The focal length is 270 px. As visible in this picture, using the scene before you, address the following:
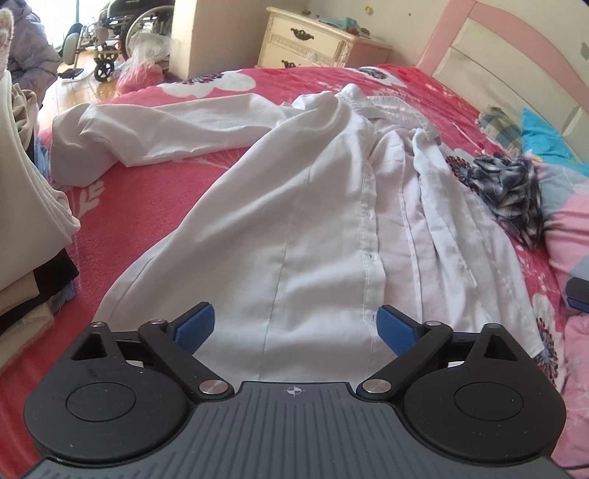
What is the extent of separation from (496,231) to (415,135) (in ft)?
0.782

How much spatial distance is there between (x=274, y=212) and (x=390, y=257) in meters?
0.139

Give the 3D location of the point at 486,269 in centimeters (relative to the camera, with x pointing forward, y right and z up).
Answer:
(32.1, 26.9, -3.8)

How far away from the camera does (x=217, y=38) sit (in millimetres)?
1137

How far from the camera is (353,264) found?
0.278 metres

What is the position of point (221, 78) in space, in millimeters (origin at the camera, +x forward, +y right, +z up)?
(454, -144, 319)

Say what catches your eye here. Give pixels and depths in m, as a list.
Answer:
- red bedspread (158, 199): 0.261 m
- white shirt (313, 228): 0.296 m

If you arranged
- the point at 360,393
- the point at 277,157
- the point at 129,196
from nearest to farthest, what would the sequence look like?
the point at 360,393 → the point at 129,196 → the point at 277,157

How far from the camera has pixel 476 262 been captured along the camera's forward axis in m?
0.321

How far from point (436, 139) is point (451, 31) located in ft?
2.861

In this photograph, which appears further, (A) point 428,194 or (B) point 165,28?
(B) point 165,28

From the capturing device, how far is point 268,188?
0.955ft

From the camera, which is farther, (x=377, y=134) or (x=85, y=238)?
(x=377, y=134)

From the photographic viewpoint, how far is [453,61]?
87.9cm

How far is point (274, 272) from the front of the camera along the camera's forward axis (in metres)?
0.248

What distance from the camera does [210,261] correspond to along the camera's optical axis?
233 millimetres

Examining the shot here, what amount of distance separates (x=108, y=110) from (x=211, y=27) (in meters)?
1.238

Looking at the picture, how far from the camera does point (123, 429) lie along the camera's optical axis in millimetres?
40
